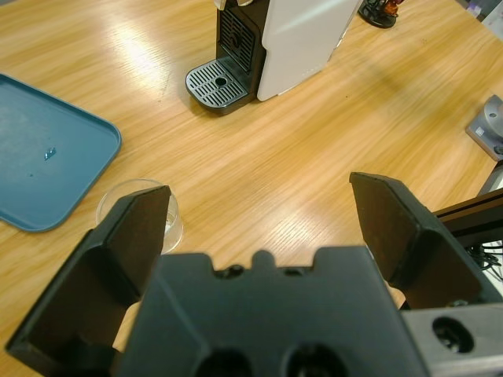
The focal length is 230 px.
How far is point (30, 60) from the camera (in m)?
0.347
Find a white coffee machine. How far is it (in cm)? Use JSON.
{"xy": [273, 42], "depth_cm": 29.9}
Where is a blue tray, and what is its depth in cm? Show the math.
Pixel: (56, 147)
Edge pixels: (9, 222), (64, 102)
Apparent size = √((64 - 9)² + (222 - 102)²) = 132 px
Real size ≈ 17.8 cm
Depth = focal length · real size / apparent size = 230 · 17.8 / 132 = 31.0 cm
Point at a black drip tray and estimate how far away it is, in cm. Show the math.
Pixel: (210, 82)
Edge pixels: (196, 68), (230, 104)
Apparent size = √((230 - 196)² + (104 - 68)²) = 50 px
Real size ≈ 8.1 cm
Depth = focal length · real size / apparent size = 230 · 8.1 / 50 = 37.3 cm
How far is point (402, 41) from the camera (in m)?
0.556
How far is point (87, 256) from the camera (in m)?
0.069
